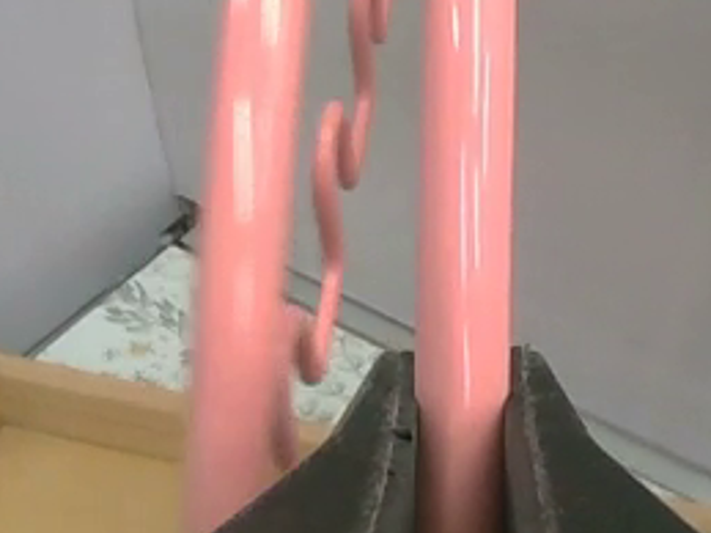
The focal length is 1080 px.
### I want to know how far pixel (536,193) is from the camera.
58.8 cm

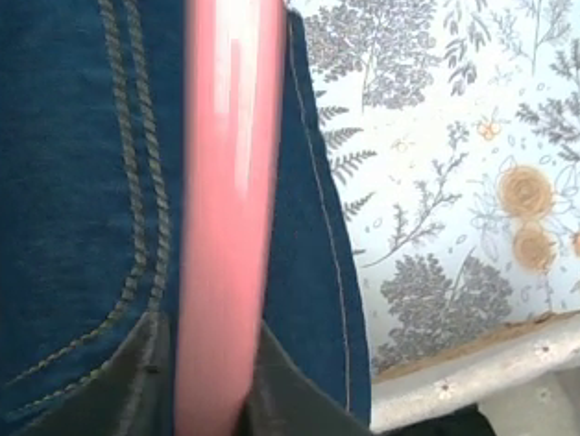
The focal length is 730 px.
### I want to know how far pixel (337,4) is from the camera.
55.1 cm

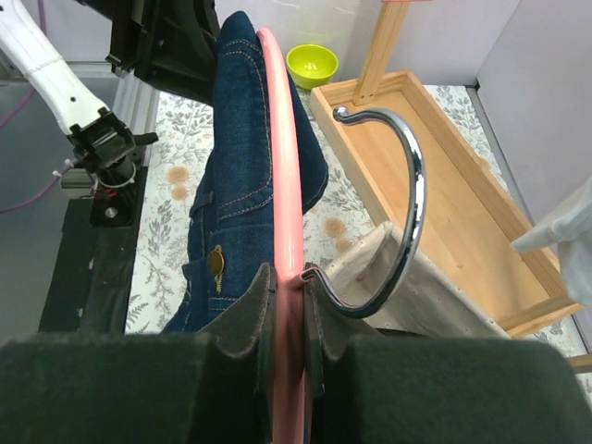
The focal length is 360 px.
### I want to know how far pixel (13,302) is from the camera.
53.9 cm

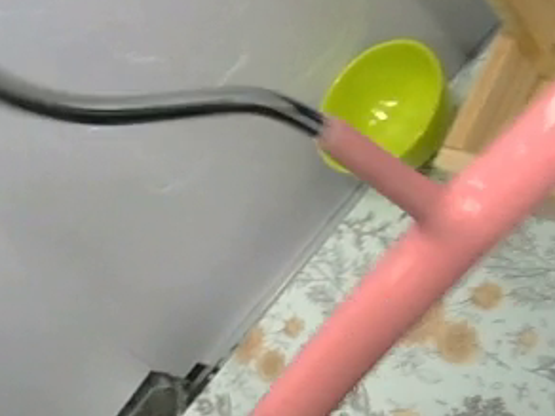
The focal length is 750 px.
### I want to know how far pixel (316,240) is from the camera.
65.8 cm

